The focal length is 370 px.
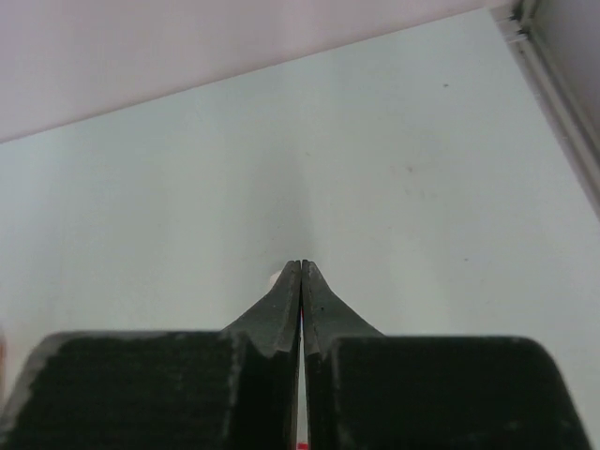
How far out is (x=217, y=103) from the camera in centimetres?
57.7

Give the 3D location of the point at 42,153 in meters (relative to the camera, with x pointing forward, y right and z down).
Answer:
(0.622, -0.449, -0.127)

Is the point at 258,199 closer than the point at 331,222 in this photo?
No

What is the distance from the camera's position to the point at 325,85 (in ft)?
1.78

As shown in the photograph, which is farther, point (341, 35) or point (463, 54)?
point (341, 35)

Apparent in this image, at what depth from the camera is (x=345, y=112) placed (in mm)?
516

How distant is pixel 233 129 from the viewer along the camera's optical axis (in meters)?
0.55

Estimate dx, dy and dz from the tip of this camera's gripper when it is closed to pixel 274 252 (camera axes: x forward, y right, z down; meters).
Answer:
(0.306, -0.036, 0.015)

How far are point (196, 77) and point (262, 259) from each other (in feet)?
1.10

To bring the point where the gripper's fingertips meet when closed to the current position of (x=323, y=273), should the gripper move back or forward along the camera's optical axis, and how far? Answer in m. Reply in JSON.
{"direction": "forward", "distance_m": 0.282}

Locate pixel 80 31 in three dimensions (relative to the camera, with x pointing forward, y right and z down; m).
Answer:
(0.493, -0.305, -0.267)

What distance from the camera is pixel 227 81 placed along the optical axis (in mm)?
592

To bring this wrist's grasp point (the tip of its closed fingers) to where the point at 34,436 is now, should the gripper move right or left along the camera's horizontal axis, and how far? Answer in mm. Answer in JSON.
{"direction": "left", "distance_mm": 21}

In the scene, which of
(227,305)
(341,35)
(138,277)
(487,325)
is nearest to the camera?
(487,325)

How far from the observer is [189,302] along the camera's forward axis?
45.4cm

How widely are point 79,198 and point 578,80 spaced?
0.72m

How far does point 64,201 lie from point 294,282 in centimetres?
58.8

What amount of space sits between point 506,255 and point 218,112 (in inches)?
17.56

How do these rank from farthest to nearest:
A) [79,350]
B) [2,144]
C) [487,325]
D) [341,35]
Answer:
[2,144] → [341,35] → [487,325] → [79,350]

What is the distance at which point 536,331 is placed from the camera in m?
0.36

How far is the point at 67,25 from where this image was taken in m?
0.48

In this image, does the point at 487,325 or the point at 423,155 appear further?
the point at 423,155

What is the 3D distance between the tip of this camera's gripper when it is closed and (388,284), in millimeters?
282

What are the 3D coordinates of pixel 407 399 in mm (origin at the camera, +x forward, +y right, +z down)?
(31, 9, 15)

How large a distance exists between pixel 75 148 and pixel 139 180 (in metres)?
0.16

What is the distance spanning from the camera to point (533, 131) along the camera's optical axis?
445 millimetres

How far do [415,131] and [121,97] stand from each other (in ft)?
1.56
